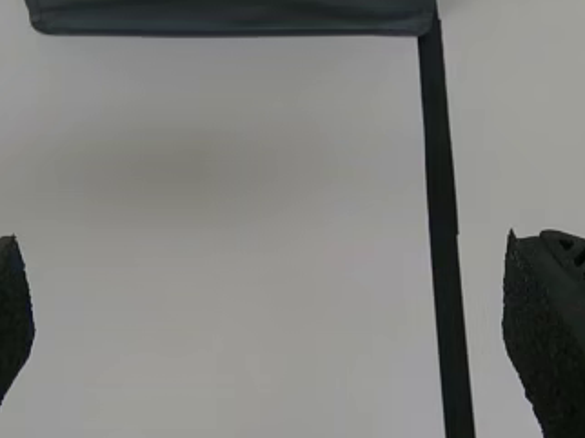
Q: Need depth of pixel (184,429) from the camera.
1: 165.4 centimeters
2: 20.8 centimeters
3: 41.5 centimeters
4: 82.9 centimeters
A: 3
Q: how far between pixel (224,86) and pixel (382,155)
1: 19.9 centimeters
2: 12.4 centimeters
3: 7.7 centimeters
A: 2
Q: How far back from the lens is pixel (177,246)?
1: 46.1 centimeters
2: 16.4 centimeters
3: 27.5 centimeters
4: 77.3 centimeters
A: 1
